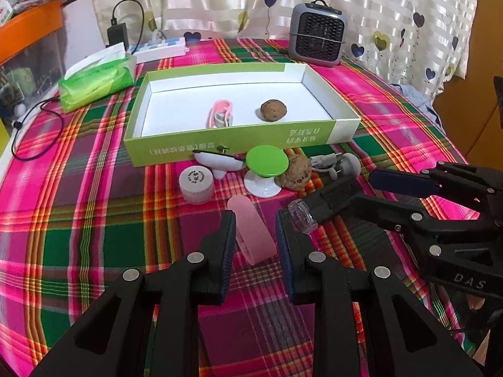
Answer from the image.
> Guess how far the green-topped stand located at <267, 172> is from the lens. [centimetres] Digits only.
15.7
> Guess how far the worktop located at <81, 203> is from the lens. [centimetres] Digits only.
14.8
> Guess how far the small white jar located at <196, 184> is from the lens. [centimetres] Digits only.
15.7
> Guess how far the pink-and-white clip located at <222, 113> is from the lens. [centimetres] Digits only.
22.6
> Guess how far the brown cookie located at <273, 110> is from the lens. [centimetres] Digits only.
23.0
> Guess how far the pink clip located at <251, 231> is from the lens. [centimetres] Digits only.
13.2
